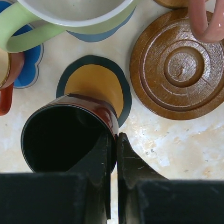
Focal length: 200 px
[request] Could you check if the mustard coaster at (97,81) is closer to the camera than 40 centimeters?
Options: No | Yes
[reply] Yes
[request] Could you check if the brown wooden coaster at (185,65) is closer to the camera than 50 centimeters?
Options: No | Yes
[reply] Yes
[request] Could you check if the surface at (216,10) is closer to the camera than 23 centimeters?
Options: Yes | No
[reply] Yes
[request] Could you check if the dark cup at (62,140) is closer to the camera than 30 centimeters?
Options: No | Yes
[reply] Yes
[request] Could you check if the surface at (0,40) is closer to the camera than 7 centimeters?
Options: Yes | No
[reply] No
